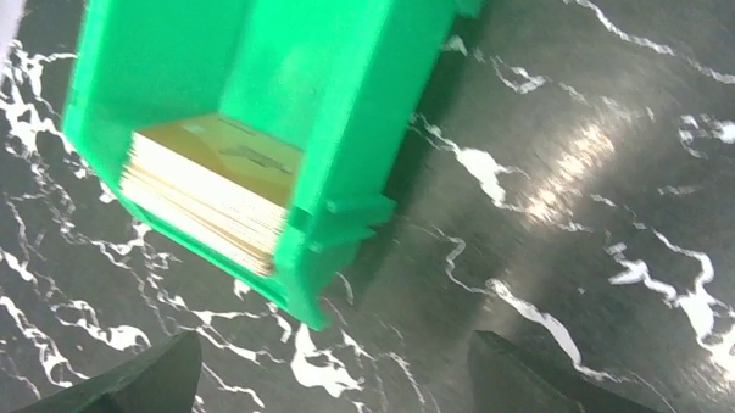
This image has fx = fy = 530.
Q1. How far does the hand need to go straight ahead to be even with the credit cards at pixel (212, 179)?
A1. Along the tool axis, the credit cards at pixel (212, 179) sits beyond the tool tip by 3.4 inches.

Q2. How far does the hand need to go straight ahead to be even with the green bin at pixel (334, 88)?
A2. Along the tool axis, the green bin at pixel (334, 88) sits beyond the tool tip by 2.5 inches.

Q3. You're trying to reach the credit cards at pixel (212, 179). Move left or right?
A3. The side of the gripper that the credit cards at pixel (212, 179) is on is the left.

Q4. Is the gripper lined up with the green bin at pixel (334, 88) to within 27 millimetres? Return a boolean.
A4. False

